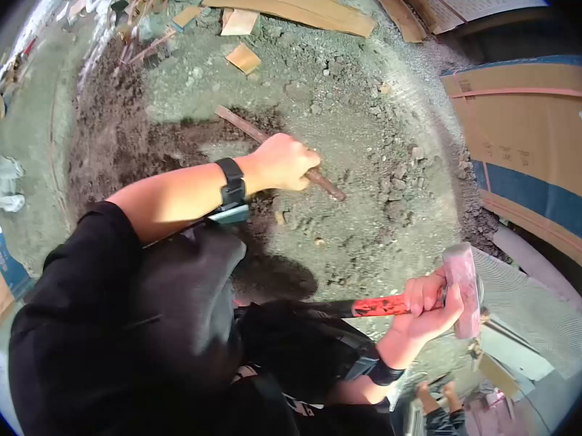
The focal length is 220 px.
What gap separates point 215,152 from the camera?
46.9 centimetres

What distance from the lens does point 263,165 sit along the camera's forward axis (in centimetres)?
29.9

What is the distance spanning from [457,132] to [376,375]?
599 millimetres

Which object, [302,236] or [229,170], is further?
[302,236]

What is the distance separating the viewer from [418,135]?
467 millimetres

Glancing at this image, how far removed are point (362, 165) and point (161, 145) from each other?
472 mm

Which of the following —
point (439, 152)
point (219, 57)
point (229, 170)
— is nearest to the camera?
point (229, 170)

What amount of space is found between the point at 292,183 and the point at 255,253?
1.056ft

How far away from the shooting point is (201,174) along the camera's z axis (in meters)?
0.245

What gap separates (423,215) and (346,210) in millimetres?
235

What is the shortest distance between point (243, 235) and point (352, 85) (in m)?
0.441

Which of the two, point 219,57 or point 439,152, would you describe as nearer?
point 219,57

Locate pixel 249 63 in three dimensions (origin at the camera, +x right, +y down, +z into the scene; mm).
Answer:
(-88, -346, 404)

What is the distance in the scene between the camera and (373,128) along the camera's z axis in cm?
46.1

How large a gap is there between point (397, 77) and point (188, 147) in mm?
520

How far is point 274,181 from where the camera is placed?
0.311 metres

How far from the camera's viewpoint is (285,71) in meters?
0.415

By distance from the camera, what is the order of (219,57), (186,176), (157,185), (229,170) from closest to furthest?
(157,185), (186,176), (229,170), (219,57)

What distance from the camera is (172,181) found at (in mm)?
217

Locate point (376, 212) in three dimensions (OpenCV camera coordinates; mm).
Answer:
(220, -13, 546)

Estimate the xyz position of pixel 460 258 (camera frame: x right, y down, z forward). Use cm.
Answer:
(17.2, 4.0, 17.6)

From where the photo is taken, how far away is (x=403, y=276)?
0.638 m

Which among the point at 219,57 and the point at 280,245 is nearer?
the point at 219,57
